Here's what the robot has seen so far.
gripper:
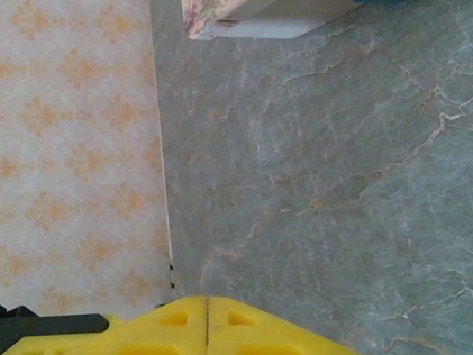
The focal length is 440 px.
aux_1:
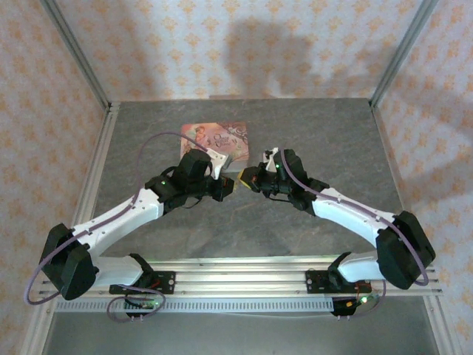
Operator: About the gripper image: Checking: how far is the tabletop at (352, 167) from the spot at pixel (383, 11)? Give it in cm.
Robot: 10.1 cm
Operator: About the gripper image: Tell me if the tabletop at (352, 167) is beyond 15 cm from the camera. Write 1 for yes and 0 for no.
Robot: 1
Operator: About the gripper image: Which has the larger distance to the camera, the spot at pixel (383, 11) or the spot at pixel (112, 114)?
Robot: The spot at pixel (112, 114)
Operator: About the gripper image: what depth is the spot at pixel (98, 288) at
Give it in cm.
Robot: 68.8 cm
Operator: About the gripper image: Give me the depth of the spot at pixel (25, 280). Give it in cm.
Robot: 63.5 cm
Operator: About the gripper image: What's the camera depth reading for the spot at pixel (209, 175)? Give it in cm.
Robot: 49.8 cm
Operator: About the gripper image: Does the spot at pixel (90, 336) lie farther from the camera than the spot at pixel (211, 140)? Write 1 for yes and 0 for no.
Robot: 0
